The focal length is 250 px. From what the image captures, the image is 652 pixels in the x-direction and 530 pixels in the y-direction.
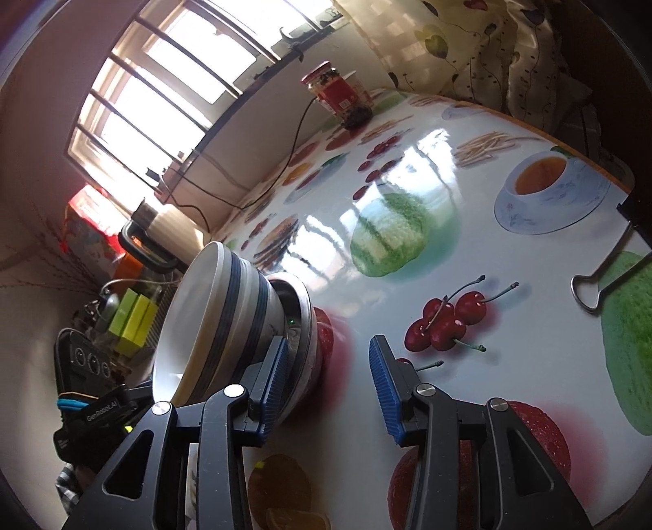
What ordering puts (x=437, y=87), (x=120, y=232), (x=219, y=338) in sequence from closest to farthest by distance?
(x=219, y=338) → (x=437, y=87) → (x=120, y=232)

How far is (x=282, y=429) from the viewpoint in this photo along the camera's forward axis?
0.490 feet

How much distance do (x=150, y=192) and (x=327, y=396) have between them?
897 mm

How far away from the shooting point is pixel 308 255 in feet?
0.828

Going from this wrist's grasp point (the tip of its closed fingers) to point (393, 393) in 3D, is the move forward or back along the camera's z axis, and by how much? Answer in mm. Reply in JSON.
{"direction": "back", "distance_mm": 53}

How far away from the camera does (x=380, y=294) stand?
0.533ft

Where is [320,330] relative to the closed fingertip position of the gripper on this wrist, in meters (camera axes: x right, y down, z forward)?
(-0.005, 0.003, 0.053)

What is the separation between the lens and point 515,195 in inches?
4.81

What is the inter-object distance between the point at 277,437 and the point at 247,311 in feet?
0.338

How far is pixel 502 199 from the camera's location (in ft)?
0.421

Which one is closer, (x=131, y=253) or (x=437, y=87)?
(x=437, y=87)

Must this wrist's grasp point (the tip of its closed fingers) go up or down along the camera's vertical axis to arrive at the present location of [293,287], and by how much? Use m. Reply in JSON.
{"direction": "up", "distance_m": 0.030}

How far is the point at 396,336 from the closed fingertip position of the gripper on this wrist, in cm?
4.0

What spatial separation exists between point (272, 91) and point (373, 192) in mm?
518

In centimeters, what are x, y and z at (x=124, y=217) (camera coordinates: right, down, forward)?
(-72.9, -21.6, 67.6)

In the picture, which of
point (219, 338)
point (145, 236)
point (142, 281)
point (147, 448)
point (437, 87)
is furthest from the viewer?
point (142, 281)

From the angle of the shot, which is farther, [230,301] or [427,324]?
[427,324]

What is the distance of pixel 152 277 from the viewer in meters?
0.691

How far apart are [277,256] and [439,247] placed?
20.1cm

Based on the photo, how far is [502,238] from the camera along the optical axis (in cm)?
11.8

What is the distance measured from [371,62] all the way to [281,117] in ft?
0.938

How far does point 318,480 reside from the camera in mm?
110

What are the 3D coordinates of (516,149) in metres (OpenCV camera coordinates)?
(0.149, -0.099, 0.134)

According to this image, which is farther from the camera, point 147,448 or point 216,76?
point 216,76

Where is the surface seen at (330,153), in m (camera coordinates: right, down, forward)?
(0.008, -0.215, 0.401)

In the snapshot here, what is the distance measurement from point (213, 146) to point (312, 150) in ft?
1.068

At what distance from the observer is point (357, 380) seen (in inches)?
5.41
